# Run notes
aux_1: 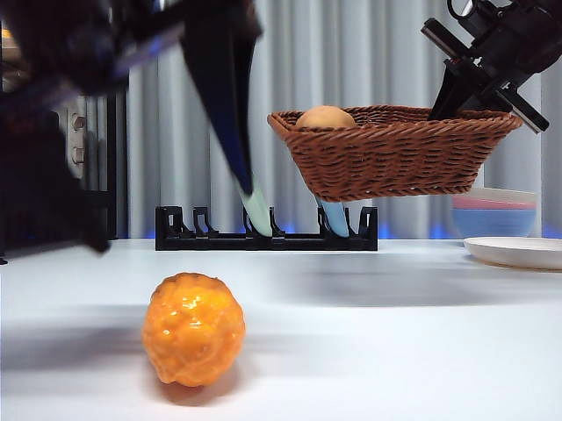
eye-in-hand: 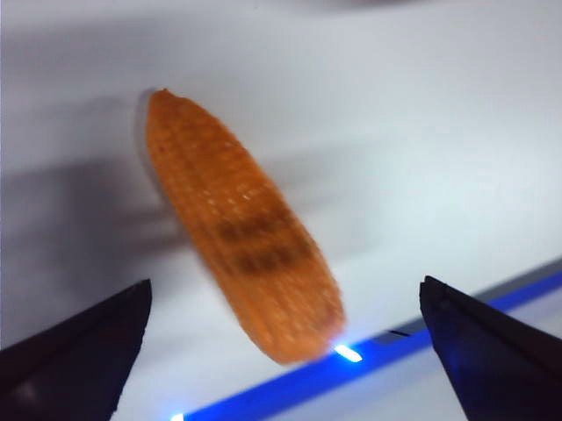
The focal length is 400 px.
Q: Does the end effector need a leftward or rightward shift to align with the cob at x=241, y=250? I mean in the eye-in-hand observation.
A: left
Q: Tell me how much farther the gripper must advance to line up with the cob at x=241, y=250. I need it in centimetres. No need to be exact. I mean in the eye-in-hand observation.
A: 3 centimeters
